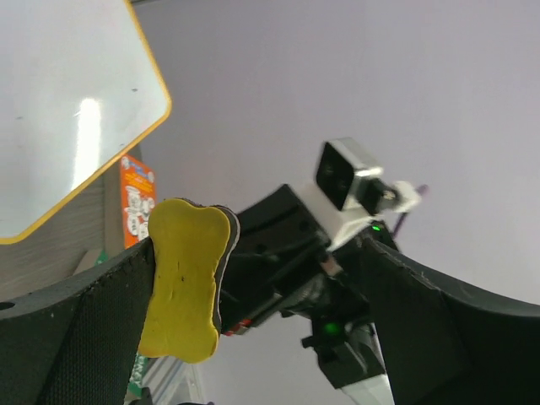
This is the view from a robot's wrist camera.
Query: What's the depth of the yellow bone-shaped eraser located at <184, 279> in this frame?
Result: I'd say 144 mm.
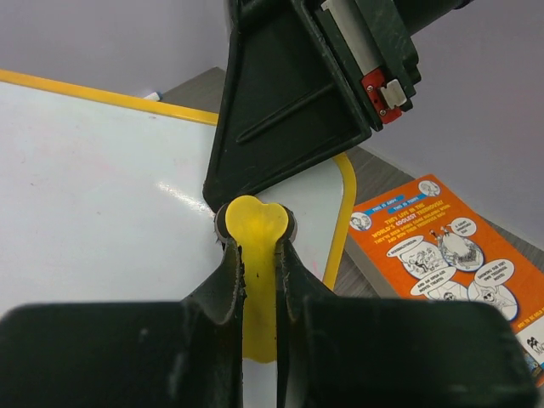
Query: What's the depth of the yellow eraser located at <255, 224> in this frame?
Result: I'd say 135 mm.
